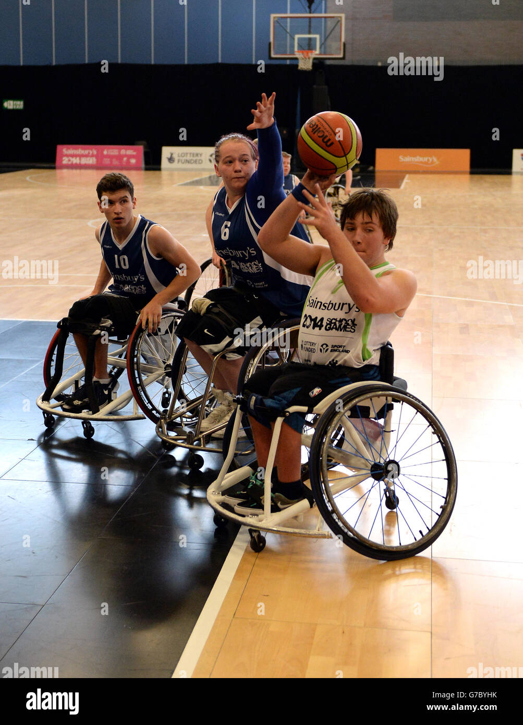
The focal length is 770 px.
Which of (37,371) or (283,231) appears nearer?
(283,231)

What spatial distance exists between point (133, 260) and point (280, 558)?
164cm

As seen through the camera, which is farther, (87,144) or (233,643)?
(87,144)

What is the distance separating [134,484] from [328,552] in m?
0.89

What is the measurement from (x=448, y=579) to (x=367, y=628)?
38 centimetres

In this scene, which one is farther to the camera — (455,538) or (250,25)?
(250,25)

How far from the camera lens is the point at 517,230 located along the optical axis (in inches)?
390

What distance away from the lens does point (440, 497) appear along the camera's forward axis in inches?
113

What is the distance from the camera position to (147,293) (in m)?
3.58

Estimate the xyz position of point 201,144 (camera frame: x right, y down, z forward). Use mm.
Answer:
(-1569, -5698, 20047)

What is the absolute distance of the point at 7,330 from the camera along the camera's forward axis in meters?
5.19

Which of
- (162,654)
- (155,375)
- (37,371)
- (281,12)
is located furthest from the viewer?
(281,12)

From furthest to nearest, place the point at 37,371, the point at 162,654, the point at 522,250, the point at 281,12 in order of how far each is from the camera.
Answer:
the point at 281,12 → the point at 522,250 → the point at 37,371 → the point at 162,654

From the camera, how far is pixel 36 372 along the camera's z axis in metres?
4.28

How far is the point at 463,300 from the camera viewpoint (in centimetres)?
627

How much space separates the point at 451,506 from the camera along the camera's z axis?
2430 millimetres

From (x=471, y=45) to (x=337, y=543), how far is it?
61.9 feet

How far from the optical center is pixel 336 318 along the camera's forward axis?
248 centimetres

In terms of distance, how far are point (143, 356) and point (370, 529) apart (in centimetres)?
147

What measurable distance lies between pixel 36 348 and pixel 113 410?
134 cm

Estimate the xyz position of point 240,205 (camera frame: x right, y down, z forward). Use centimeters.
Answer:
(-9, -64, 314)

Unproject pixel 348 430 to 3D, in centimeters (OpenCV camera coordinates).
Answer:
(28, 22, 250)

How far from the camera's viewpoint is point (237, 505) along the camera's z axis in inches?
100
